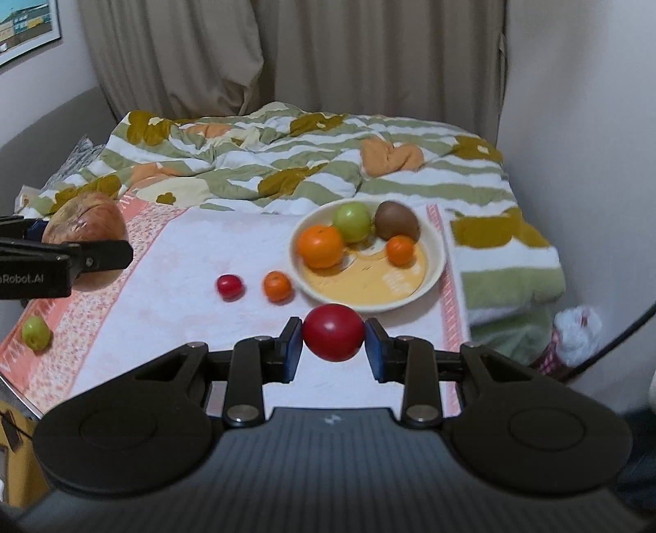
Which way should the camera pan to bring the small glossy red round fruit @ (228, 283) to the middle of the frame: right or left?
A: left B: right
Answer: A
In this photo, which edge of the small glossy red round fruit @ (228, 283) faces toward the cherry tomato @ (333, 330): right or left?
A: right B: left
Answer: A
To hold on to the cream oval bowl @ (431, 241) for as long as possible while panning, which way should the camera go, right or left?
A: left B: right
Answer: B
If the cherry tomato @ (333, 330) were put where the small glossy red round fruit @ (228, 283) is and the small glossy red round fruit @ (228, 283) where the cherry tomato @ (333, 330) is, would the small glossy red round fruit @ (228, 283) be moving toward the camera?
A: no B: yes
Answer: B
